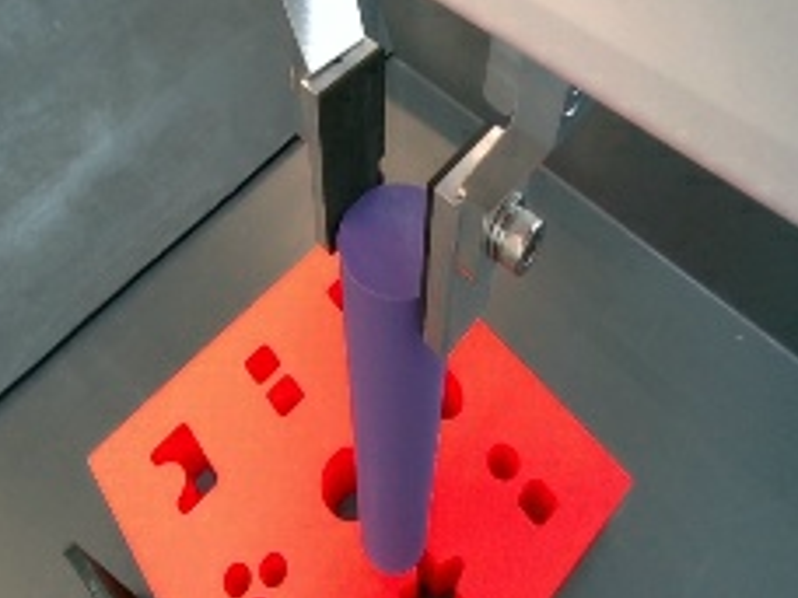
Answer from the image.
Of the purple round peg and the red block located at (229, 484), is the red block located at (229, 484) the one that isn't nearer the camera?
Yes.
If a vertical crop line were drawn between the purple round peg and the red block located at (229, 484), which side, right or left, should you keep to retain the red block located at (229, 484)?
Left.
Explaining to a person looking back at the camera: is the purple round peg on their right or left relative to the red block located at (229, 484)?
Left.
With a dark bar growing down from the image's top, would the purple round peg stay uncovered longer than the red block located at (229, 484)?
No.
